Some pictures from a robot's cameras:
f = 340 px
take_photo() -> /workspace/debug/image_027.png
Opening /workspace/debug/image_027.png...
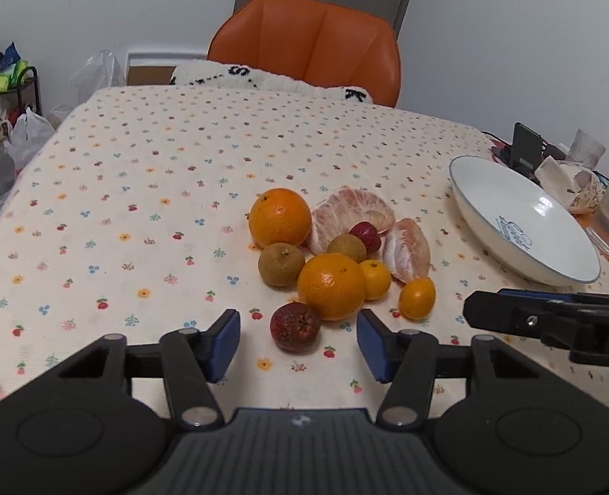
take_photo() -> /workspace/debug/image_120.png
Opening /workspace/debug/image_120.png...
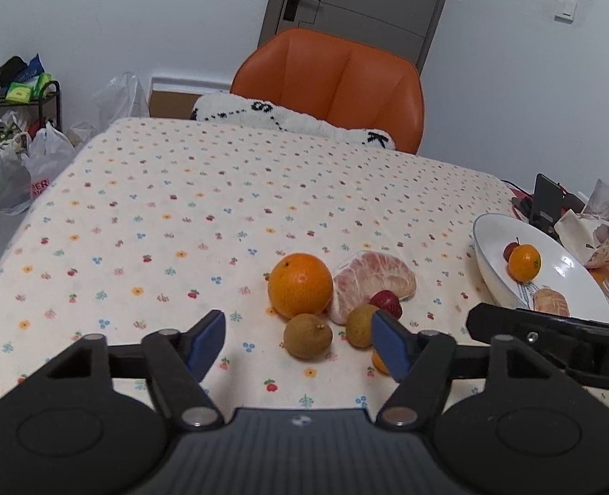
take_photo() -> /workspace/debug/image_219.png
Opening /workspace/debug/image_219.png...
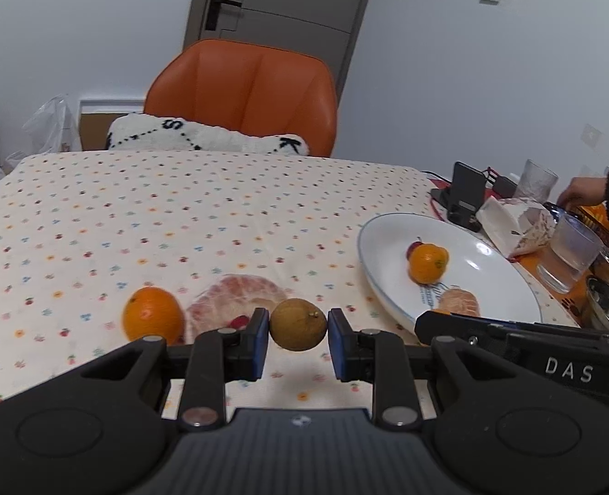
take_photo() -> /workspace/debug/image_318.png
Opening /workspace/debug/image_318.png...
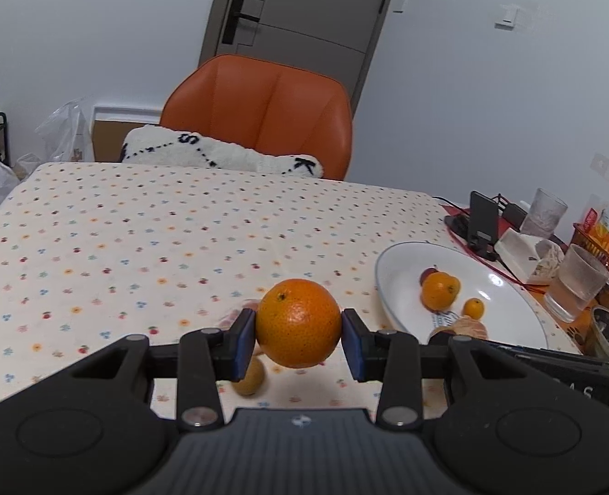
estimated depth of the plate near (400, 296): 342 mm
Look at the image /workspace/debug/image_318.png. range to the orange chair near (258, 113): 819 mm
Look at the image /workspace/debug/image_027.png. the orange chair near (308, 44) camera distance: 766 mm
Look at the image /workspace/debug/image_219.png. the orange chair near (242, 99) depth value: 798 mm
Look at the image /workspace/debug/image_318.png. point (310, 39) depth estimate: 1513 mm
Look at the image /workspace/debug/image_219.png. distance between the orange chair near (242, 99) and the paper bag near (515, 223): 684 mm
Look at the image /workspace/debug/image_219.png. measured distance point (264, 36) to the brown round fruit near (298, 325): 1708 mm
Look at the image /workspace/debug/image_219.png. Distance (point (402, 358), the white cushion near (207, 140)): 727 mm
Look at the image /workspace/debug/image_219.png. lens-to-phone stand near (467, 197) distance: 513 mm
